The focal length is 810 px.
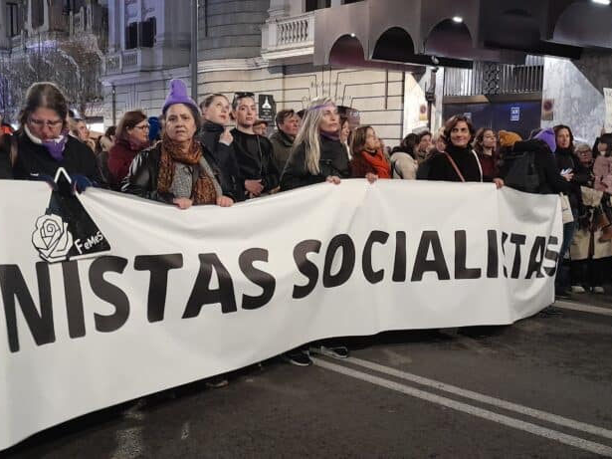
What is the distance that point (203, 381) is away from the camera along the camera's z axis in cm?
525

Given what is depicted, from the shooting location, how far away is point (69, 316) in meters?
4.13

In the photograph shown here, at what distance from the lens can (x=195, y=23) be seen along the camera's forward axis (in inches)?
721

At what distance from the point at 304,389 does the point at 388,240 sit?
143 cm

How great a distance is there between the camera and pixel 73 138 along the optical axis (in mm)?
4879

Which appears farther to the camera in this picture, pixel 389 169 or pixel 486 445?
pixel 389 169

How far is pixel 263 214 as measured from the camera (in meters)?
5.26

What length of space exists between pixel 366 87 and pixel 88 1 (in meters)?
23.8

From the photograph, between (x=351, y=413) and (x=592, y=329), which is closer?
(x=351, y=413)

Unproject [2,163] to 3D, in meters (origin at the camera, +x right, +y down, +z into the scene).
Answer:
(-1.64, -0.36, 4.40)

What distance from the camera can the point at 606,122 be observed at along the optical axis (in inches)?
424

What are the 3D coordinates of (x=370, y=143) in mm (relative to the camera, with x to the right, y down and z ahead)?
(627, -830, 7889)

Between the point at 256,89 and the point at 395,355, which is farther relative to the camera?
the point at 256,89

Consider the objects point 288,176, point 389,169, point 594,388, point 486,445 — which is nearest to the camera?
point 486,445

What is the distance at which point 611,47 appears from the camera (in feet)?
46.0

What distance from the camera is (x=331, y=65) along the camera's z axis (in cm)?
1870

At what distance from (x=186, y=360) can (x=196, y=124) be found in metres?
1.49

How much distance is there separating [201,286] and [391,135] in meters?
17.4

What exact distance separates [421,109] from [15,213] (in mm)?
17334

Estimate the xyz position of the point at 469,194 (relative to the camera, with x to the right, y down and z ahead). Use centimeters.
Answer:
(129, -28, 643)

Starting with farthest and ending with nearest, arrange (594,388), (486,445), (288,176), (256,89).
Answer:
(256,89) > (288,176) > (594,388) > (486,445)

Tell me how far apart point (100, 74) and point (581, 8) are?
2848 centimetres

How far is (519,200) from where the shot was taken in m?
6.80
